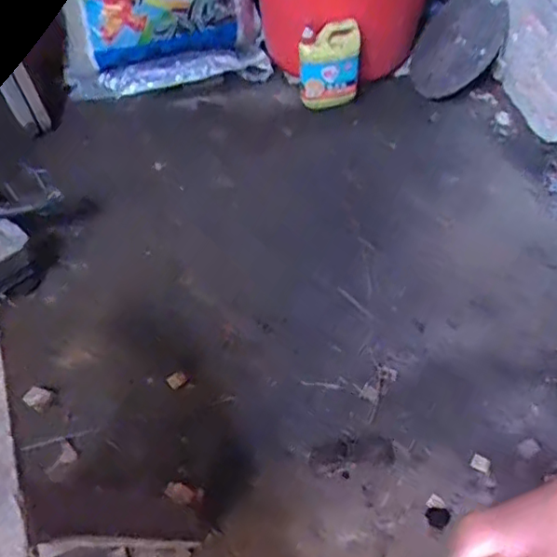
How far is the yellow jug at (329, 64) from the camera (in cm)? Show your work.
Opposite edges: (329, 22), (329, 108)
Actual size: about 21.6 cm
Size in pixels = 108 - 22 = 86 px
Focal length: about 590 px
Distance = focal length * actual size / size in pixels = 590 * 21.6 / 86 = 148.2 cm
